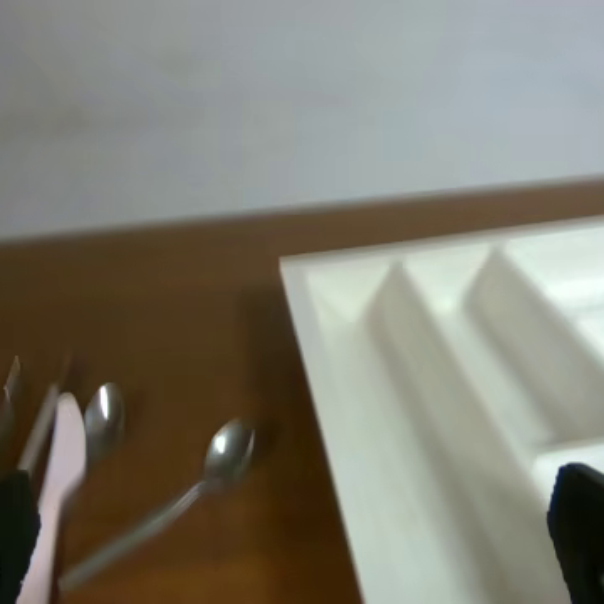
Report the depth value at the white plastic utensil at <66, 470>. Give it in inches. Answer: 13.2 in.
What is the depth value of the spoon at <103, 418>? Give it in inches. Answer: 14.0 in.
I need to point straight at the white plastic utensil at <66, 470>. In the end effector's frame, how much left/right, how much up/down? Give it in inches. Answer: Left: 5.6 in; down: 6.6 in.
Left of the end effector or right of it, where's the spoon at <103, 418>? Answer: Left.
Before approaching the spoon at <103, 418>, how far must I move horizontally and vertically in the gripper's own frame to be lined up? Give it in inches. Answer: Left: 5.0 in; down: 5.9 in.
